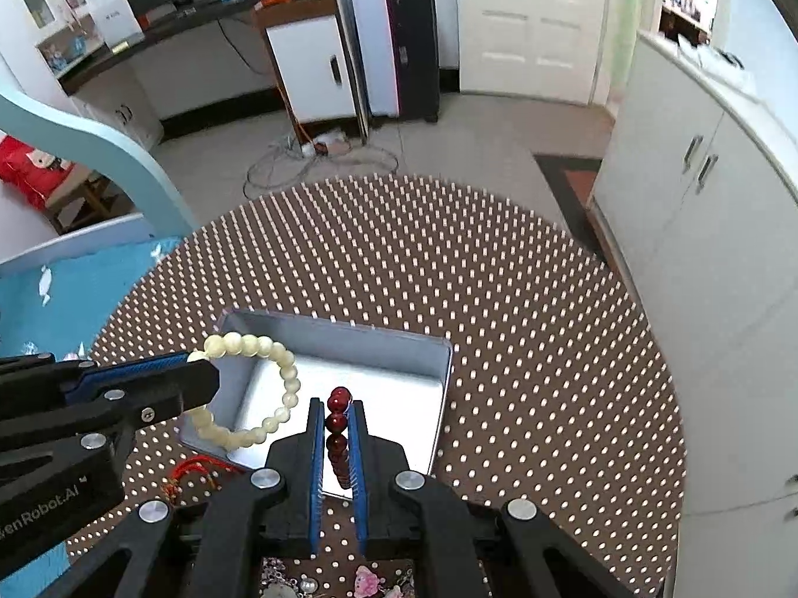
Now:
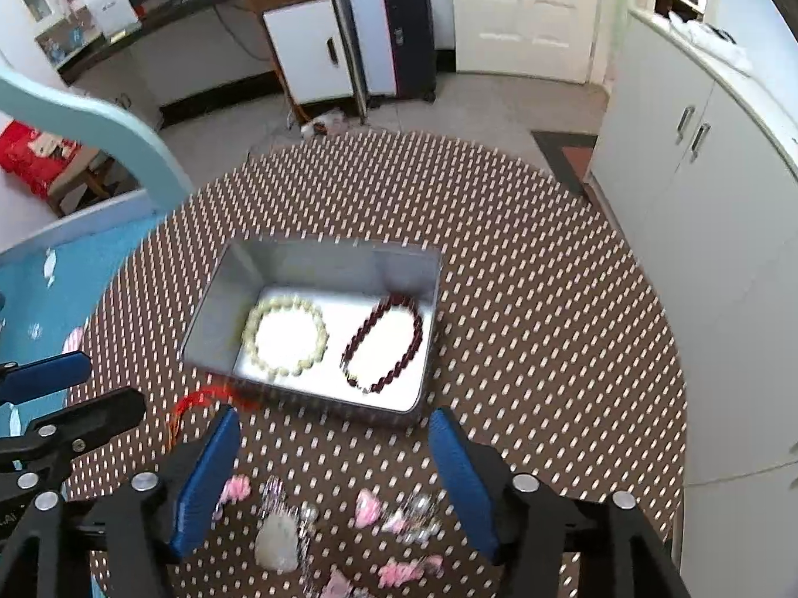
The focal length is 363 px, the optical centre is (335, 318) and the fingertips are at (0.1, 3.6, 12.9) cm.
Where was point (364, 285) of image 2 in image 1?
[370, 361]
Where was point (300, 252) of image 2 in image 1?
[302, 328]
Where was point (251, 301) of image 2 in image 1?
[248, 372]
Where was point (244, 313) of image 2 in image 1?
[239, 392]
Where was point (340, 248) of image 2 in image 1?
[343, 327]
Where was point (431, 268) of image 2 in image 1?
[440, 352]
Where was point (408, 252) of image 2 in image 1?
[414, 336]
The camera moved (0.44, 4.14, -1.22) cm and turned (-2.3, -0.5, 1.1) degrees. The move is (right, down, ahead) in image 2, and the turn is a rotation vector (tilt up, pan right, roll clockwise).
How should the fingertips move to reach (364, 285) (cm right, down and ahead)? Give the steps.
Match in image 1: (370, 361)
Lens distortion: small
Without the rotation = (370, 361) rotated by (2.3, 0.5, -1.1) degrees = (374, 346)
Shift in y = 346 - 285 = 61 px
Pixels from centre = 346 - 318 = 28 px
Depth = (focal length * move down - pixels from centre * move ahead) / shift = (363 * 4.14 - 28 * (-1.22)) / 61 = (1502.82 - (-34.16)) / 61 = 1536.98 / 61 = 25.2 cm
Right of the camera = (x - centre x) * depth / focal length = (364 - 335) * 25.2 / 363 = 2.0 cm
Down from the camera = (y - centre y) * depth / focal length = (285 - 318) * 25.2 / 363 = -2.3 cm
Offset = (right, down, depth) - fingertips = (2.0, -2.3, 25.2) - (0.1, 3.6, 12.9) = (1.9, -5.9, 12.3) cm
Between the fingers? no
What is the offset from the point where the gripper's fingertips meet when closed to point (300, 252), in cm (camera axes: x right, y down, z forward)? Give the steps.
Match in image 1: (302, 328)
Lens distortion: small
Without the rotation = (302, 328) rotated by (2.3, 0.5, -1.1) degrees = (305, 314)
Shift in y = 314 - 252 = 62 px
Pixels from centre = 314 - 318 = -4 px
Depth = (focal length * move down - pixels from centre * move ahead) / shift = (363 * 4.14 - (-4) * (-1.22)) / 62 = (1502.82 - 4.88) / 62 = 1497.94 / 62 = 24.2 cm
Right of the camera = (x - centre x) * depth / focal length = (300 - 335) * 24.2 / 363 = -2.3 cm
Down from the camera = (y - centre y) * depth / focal length = (252 - 318) * 24.2 / 363 = -4.4 cm
Offset = (right, down, depth) - fingertips = (-2.3, -4.4, 24.2) - (0.1, 3.6, 12.9) = (-2.4, -8.0, 11.3) cm
Between the fingers? no
